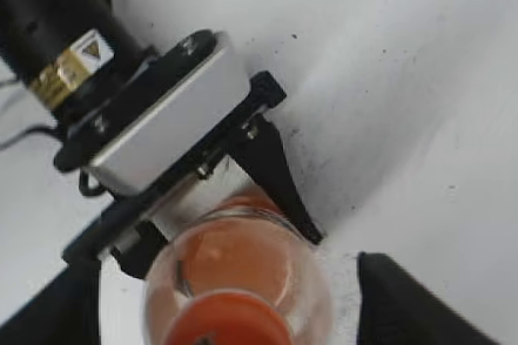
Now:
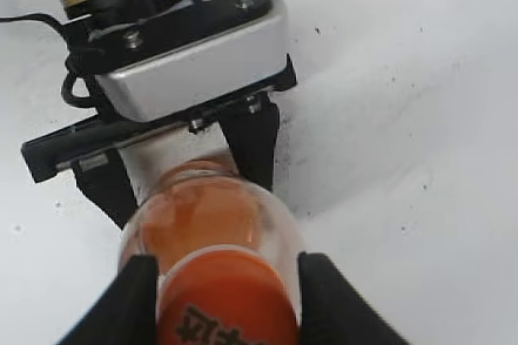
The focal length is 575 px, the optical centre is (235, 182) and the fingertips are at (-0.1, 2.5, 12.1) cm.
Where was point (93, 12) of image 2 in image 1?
[73, 106]
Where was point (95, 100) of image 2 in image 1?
[102, 186]
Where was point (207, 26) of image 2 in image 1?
[162, 83]
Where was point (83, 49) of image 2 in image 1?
[65, 147]
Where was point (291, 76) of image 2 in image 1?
[277, 90]
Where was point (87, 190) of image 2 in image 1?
[131, 271]
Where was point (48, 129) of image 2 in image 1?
[82, 225]
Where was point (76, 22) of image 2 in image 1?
[62, 122]
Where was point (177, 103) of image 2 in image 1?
[162, 164]
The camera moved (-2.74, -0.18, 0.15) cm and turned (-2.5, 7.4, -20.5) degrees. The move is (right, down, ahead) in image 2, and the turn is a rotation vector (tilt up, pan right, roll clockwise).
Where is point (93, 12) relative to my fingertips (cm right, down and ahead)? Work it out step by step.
Same point in image 1: (73, 106)
Lens distortion: small
Corrected for the turn = (73, 106) rotated by (2.5, -7.4, 20.5) degrees = (33, 9)
Shift in x = 33 - 93 = -60 px
Pixels from centre = 33 - 235 = -202 px
Depth = (focal length × move right - pixels from centre × move ahead) / shift = (575 × (-2.74) - (-202) × 0.15) / (-60) = (-1575.5 - (-30.3)) / (-60) = -1545.2 / (-60) = 25.8 cm
Right of the camera = (x - centre x) × depth / focal length = (93 - 235) × 25.8 / 575 = -6.4 cm
Down from the camera = (y - centre y) × depth / focal length = (12 - 182) × 25.8 / 575 = -7.6 cm
Offset = (right, down, depth) - fingertips = (-6.4, -7.6, 25.8) - (-0.1, 2.5, 12.1) = (-6.3, -10.1, 13.7) cm
Between the fingers? no
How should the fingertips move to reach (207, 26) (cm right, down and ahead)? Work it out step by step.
Same point in image 1: (162, 83)
Lens distortion: small
Corrected for the turn = (162, 83) rotated by (2.5, -7.4, 20.5) degrees = (131, 22)
Shift in x = 131 - 207 = -76 px
Pixels from centre = 131 - 235 = -104 px
Depth = (focal length × move right - pixels from centre × move ahead) / shift = (575 × (-2.74) - (-104) × 0.15) / (-76) = (-1575.5 - (-15.6)) / (-76) = -1559.9 / (-76) = 20.5 cm
Right of the camera = (x - centre x) × depth / focal length = (207 - 235) × 20.5 / 575 = -1.0 cm
Down from the camera = (y - centre y) × depth / focal length = (26 - 182) × 20.5 / 575 = -5.6 cm
Offset = (right, down, depth) - fingertips = (-1.0, -5.6, 20.5) - (-0.1, 2.5, 12.1) = (-0.9, -8.1, 8.4) cm
Between the fingers? no
